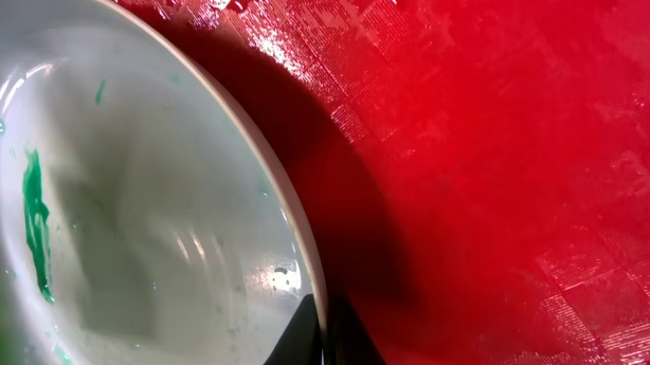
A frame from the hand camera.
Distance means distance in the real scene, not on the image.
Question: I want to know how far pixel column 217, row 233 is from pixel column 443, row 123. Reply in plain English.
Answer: Between pixel column 217, row 233 and pixel column 443, row 123, the distance is 7.0 centimeters.

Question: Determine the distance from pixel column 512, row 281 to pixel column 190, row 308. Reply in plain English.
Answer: Pixel column 512, row 281 and pixel column 190, row 308 sit about 9.8 centimeters from each other.

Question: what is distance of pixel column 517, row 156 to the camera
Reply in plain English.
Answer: The distance between the lens and pixel column 517, row 156 is 7.2 centimeters.

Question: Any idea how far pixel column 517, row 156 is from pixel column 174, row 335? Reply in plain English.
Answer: distance from pixel column 517, row 156 to pixel column 174, row 335 is roughly 12.1 centimeters

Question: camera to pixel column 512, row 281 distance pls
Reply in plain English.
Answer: The depth of pixel column 512, row 281 is 7.8 centimeters.

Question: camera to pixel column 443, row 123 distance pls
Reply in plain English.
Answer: The z-distance from the camera to pixel column 443, row 123 is 7.6 centimeters.

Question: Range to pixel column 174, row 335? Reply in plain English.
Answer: The depth of pixel column 174, row 335 is 12.0 centimeters.

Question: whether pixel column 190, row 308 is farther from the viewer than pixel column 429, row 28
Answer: yes

